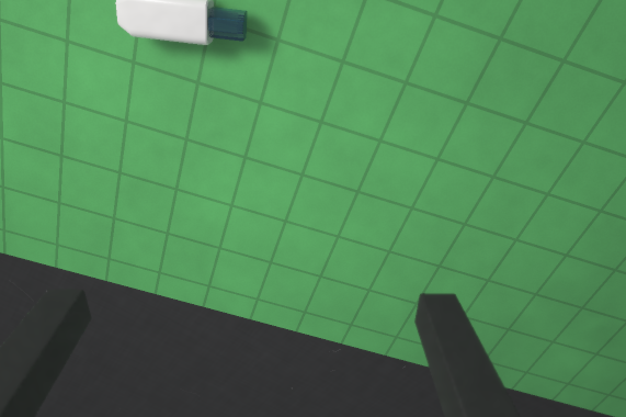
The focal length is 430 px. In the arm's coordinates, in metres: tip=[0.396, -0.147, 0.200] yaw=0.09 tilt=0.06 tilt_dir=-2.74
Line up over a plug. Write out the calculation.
Plug: at (178, 18)
Going straight down, the gripper lands at: (288, 138)
Error right in the image ≈ -0.045 m
Error up in the image ≈ 0.057 m
Image right, in the arm's axes = (cos(yaw), sin(yaw)) = (cos(0.09), sin(0.09)) = (0.996, 0.090)
Image up, in the arm's axes = (-sin(yaw), cos(yaw)) = (-0.090, 0.996)
Move = error right * image right + error up * image up = -0.045 * (0.996, 0.090) + 0.057 * (-0.090, 0.996) = (-0.050, 0.053) m
New position = tip + move = (0.396, -0.147) + (-0.050, 0.053) = (0.346, -0.094) m
Length of the move = sqrt((-0.050)^2 + 0.053^2) = 0.073 m
Already lined up (within 0.02 m)? 0.073 >= 0.02, so no
